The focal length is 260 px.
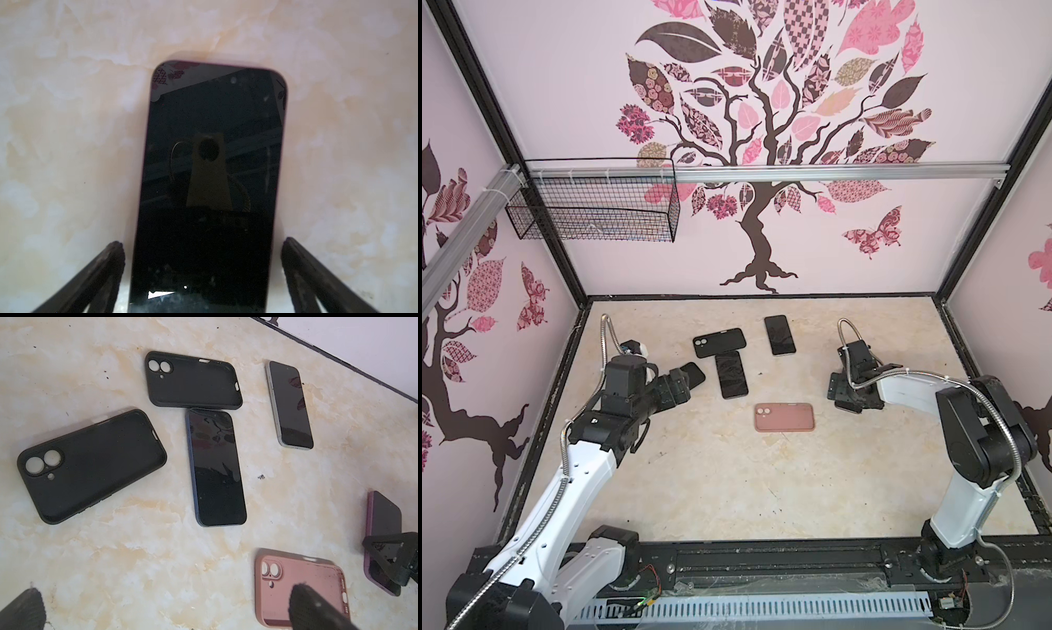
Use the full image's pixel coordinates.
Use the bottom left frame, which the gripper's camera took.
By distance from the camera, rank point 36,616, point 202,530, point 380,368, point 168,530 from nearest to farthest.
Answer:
point 36,616
point 168,530
point 202,530
point 380,368

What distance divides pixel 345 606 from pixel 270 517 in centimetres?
15.5

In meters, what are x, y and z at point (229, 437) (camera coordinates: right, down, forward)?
(0.026, -0.047, 0.365)

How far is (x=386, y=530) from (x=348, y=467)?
10.8 centimetres

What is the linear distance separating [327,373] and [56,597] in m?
0.585

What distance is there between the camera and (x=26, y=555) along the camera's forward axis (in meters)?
0.213

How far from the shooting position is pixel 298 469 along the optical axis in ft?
1.426

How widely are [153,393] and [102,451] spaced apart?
10.4 centimetres

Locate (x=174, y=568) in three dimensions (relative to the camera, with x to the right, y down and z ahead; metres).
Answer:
(-0.039, 0.095, 0.285)

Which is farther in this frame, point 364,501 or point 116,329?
point 364,501

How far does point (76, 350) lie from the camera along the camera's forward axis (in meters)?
0.285

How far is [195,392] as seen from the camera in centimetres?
36.1

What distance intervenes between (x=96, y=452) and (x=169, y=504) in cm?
10.0

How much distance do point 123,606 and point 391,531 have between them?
1.489ft

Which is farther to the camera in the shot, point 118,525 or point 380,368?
point 380,368

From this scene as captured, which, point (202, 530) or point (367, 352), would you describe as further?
point (367, 352)

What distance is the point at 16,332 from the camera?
0.252m

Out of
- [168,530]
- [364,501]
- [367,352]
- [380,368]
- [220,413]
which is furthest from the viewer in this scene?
[380,368]

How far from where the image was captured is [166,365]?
35.0cm

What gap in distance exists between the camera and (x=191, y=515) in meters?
0.314

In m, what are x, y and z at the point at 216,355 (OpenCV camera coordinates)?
(0.010, -0.176, 0.410)

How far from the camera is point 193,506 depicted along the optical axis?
0.318 meters

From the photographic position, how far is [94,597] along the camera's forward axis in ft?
0.772
